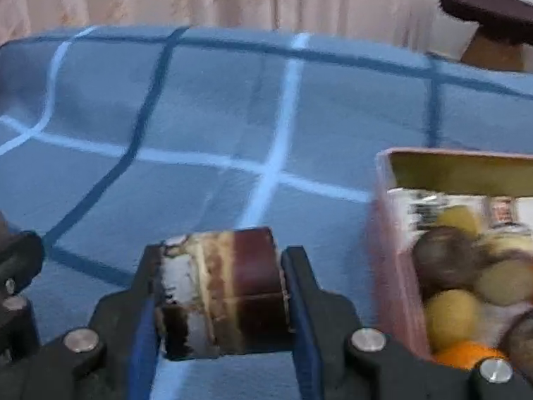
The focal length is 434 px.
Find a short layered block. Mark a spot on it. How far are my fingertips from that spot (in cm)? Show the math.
Where the fingertips would meet: at (224, 270), depth ≈ 12.9 cm
Short layered block: at (217, 289), depth ≈ 9.2 cm
Ahead = object depth - fingertip depth = 9.2 - 12.9 = -3.7 cm
Right of the fingertips ≈ -0.2 cm
Down from the fingertips ≈ -0.6 cm
Straight-line distance = sqrt(ahead^2 + right^2 + down^2) = sqrt((-3.7)^2 + (-0.2)^2 + (-0.6)^2) = 3.8 cm
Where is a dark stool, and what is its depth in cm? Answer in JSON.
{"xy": [499, 18], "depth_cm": 152.8}
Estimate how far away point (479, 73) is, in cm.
28.2
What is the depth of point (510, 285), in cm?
16.3
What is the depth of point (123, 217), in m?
0.251
